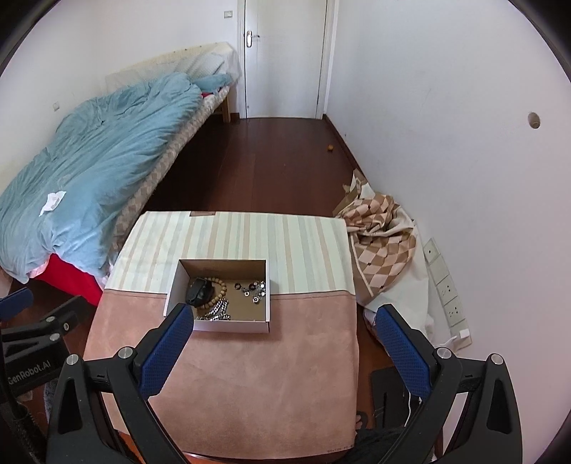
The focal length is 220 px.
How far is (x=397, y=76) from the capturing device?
75.3 centimetres

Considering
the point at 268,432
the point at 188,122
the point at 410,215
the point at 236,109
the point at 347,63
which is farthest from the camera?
the point at 236,109

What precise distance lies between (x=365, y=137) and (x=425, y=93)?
0.682 m

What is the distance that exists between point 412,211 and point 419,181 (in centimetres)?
14.5

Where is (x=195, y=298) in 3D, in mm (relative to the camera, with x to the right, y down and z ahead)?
(-156, 98, 359)

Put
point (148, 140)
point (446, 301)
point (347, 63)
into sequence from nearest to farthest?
point (446, 301), point (148, 140), point (347, 63)

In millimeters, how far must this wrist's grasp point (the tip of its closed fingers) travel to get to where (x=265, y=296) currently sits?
308

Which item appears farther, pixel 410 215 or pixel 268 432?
pixel 410 215

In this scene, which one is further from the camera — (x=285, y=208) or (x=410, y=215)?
(x=285, y=208)

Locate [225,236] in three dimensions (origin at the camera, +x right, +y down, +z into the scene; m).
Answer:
(-0.142, -0.015, 0.519)

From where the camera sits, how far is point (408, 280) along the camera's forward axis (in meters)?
0.754

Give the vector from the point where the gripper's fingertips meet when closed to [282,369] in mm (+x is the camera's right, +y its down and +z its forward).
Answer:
(-3, 185, 209)

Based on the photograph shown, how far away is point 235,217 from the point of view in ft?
1.838

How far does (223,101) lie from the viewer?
1874 millimetres

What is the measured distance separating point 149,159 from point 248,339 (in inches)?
27.65

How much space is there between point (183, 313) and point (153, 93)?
76.85 inches

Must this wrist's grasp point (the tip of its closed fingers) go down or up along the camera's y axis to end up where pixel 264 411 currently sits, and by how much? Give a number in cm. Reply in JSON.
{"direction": "down", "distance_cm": 24.6}

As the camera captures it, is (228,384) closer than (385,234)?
Yes

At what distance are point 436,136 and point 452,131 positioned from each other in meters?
0.097

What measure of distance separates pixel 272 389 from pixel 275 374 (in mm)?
29

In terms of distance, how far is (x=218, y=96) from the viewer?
143.7 centimetres

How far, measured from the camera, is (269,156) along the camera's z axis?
1.610 m

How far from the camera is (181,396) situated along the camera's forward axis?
0.288 m

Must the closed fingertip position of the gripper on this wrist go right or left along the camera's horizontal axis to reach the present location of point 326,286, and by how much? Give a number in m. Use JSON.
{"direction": "right", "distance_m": 0.088}

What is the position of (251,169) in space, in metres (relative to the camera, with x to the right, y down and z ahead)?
(-0.231, -0.520, 1.489)

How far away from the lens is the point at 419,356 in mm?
65

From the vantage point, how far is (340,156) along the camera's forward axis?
1678 millimetres
